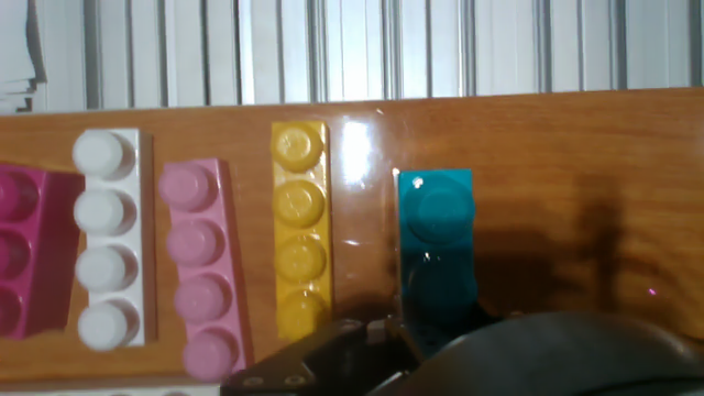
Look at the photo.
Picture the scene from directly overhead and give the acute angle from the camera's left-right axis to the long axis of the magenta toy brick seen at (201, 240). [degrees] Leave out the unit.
83
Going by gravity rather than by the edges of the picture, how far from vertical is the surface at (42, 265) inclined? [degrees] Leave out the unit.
4
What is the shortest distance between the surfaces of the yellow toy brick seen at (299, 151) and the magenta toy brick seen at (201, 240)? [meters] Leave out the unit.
0.021
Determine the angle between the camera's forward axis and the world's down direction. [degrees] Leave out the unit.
2
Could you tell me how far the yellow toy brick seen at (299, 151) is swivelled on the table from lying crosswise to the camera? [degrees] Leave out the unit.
89
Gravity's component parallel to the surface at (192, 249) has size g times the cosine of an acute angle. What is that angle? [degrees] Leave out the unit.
88
